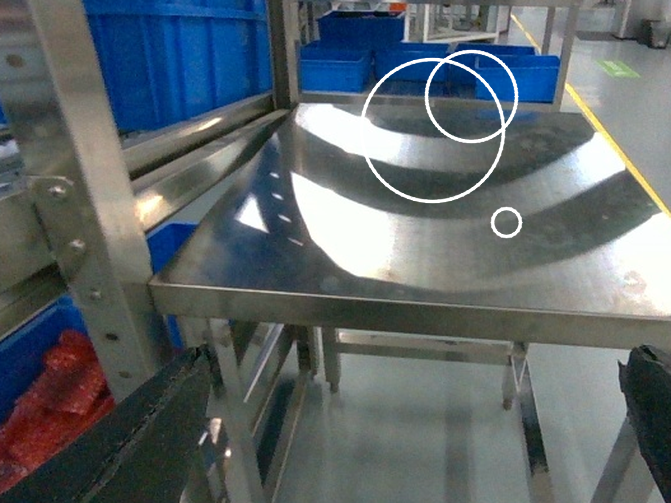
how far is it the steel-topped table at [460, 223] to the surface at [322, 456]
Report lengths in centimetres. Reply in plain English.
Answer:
approx 84.9 cm
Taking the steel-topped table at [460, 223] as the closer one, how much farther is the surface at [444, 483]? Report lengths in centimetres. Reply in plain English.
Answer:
Just about 56.6 cm.
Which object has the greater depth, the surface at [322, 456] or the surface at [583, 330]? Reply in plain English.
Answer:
I'd go with the surface at [322, 456].
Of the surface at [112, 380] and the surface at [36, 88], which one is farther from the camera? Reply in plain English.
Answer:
The surface at [112, 380], I'd say.
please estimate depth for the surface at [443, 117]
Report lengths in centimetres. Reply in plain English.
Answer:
The camera is 93.3 cm from the surface at [443, 117].
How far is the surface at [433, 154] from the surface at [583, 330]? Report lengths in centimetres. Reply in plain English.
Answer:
About 41.2 cm, straight-line.
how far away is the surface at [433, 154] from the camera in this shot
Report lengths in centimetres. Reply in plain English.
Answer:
The depth is 77.5 cm.
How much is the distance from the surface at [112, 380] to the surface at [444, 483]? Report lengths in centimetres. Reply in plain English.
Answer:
About 87.5 cm, straight-line.
